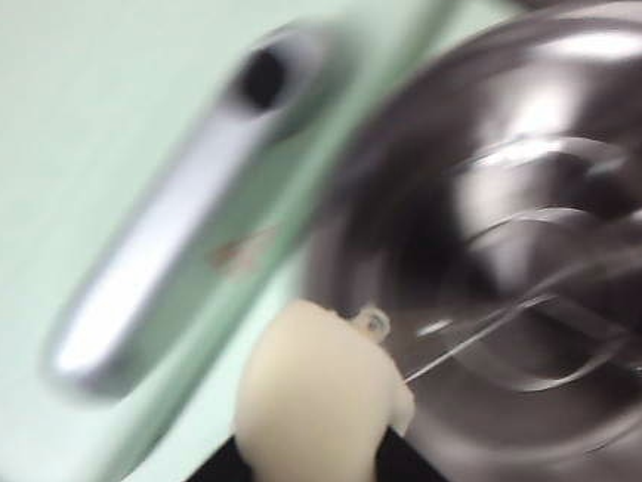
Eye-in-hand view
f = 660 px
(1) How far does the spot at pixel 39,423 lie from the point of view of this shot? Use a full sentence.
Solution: The estimated depth of the spot at pixel 39,423 from the camera is 23.8 cm.
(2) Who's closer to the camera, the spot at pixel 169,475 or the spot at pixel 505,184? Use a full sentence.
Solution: Weighing the spot at pixel 169,475 against the spot at pixel 505,184 for camera distance, the nearer is the spot at pixel 505,184.
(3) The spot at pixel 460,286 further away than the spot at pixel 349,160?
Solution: Yep
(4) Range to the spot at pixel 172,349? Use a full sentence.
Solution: From the lens, the spot at pixel 172,349 is about 23.7 cm away.
